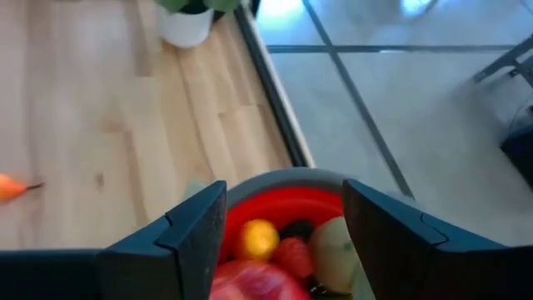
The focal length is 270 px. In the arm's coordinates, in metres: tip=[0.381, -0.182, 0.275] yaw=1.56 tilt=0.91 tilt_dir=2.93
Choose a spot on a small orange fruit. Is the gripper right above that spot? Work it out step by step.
Small orange fruit: pixel (258, 241)
Spot straight below the gripper: (250, 236)
Error right in the picture ≈ 0.006 m
Error up in the picture ≈ -0.003 m
Picture right, in the arm's axes = (cos(yaw), sin(yaw)) = (cos(1.56), sin(1.56)) = (0.011, 1.000)
Picture up, in the arm's axes = (-sin(yaw), cos(yaw)) = (-1.000, 0.011)
Move = error right × picture right + error up × picture up = 0.006 × (0.011, 1.000) + (-0.003) × (-1.000, 0.011) = (0.003, 0.006) m
New position = tip + move = (0.381, -0.182) + (0.003, 0.006) = (0.384, -0.176) m
Length of the move = √(0.003² + 0.006²) = 0.007 m
Lined up (within 0.02 m)? 0.007 < 0.02, so yes
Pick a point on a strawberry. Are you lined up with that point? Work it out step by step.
Strawberry: pixel (291, 257)
Spot straight below the gripper: (250, 236)
Error right in the picture ≈ 0.029 m
Error up in the picture ≈ -0.012 m
Picture right, in the arm's axes = (cos(yaw), sin(yaw)) = (cos(1.56), sin(1.56)) = (0.011, 1.000)
Picture up, in the arm's axes = (-sin(yaw), cos(yaw)) = (-1.000, 0.011)
Move = error right × picture right + error up × picture up = 0.029 × (0.011, 1.000) + (-0.012) × (-1.000, 0.011) = (0.012, 0.029) m
New position = tip + move = (0.381, -0.182) + (0.012, 0.029) = (0.393, -0.153) m
Length of the move = √(0.012² + 0.029²) = 0.031 m
Lined up (within 0.02 m)? 0.031 ≥ 0.02, so no
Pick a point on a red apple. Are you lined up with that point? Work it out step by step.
Red apple: pixel (248, 279)
Spot straight below the gripper: (250, 236)
Error right in the picture ≈ -0.004 m
Error up in the picture ≈ -0.027 m
Picture right, in the arm's axes = (cos(yaw), sin(yaw)) = (cos(1.56), sin(1.56)) = (0.011, 1.000)
Picture up, in the arm's axes = (-sin(yaw), cos(yaw)) = (-1.000, 0.011)
Move = error right × picture right + error up × picture up = -0.004 × (0.011, 1.000) + (-0.027) × (-1.000, 0.011) = (0.027, -0.004) m
New position = tip + move = (0.381, -0.182) + (0.027, -0.004) = (0.408, -0.186) m
Length of the move = √(0.027² + (-0.004)²) = 0.027 m
Lined up (within 0.02 m)? 0.027 ≥ 0.02, so no
